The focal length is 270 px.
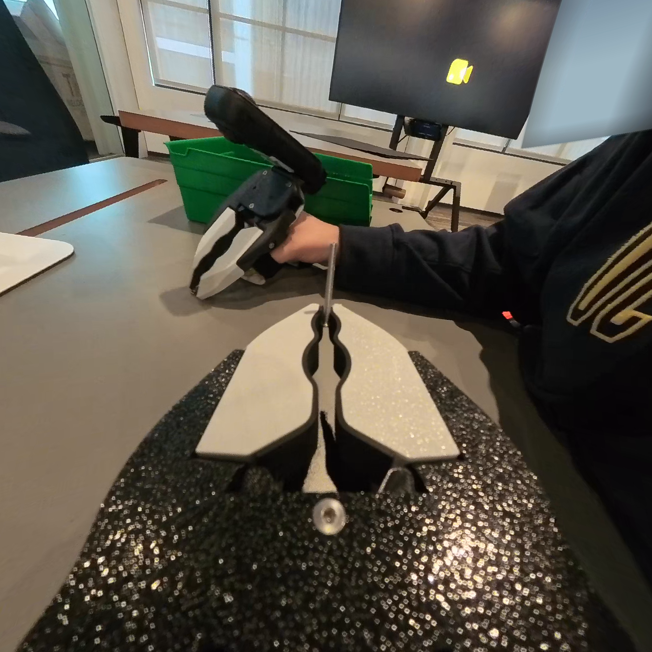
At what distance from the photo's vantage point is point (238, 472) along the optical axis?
0.061 m

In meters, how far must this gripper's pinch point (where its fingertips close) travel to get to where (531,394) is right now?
0.221

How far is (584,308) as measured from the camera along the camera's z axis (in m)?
0.190

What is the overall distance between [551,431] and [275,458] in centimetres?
25.0

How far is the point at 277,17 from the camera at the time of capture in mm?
2947

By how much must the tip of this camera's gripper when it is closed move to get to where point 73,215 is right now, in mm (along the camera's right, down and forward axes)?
(-356, -147, 241)

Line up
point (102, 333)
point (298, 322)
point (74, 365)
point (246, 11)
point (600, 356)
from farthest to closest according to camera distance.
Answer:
1. point (246, 11)
2. point (102, 333)
3. point (74, 365)
4. point (600, 356)
5. point (298, 322)

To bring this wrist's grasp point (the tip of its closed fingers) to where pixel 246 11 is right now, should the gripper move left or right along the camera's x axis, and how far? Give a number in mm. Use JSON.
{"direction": "left", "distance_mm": 853}

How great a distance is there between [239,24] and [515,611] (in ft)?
14.964

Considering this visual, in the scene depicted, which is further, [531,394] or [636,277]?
[531,394]

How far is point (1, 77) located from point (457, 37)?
2.689m

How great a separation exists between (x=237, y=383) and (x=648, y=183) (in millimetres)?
272

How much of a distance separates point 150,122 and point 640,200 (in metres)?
0.888

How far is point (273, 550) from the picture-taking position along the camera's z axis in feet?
0.149

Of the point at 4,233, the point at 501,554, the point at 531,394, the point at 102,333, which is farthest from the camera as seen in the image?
the point at 4,233

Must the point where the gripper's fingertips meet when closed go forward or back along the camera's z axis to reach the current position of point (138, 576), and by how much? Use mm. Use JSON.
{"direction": "back", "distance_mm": 102}

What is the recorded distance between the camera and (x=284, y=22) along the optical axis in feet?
9.729

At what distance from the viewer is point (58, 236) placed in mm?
334

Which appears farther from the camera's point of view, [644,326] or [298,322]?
[644,326]

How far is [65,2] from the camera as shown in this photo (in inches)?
101.34

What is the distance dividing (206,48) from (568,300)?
454.0 centimetres

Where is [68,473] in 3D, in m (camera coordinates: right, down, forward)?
(-0.136, 0.078, 0.144)

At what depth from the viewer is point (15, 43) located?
0.844 metres

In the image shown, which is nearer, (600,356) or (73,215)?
(600,356)

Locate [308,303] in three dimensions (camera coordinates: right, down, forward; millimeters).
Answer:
(-19, -25, 308)

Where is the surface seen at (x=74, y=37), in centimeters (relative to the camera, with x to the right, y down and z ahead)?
(-250.1, -286.5, 271.7)

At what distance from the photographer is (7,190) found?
1.361 feet
